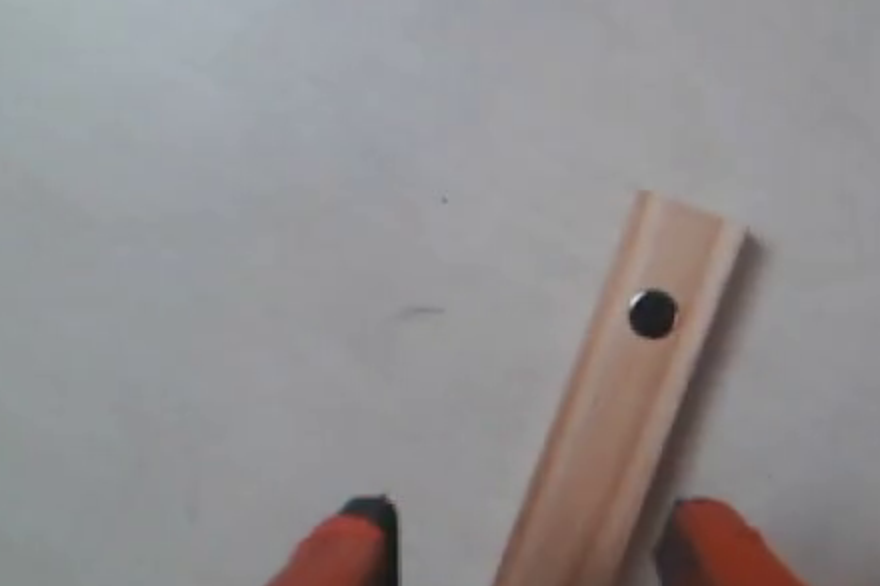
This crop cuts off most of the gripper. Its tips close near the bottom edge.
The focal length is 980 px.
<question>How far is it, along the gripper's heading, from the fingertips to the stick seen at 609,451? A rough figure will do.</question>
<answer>About 29 millimeters</answer>
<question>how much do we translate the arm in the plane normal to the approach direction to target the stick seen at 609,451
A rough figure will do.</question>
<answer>11 millimeters right, 1 millimeter up</answer>
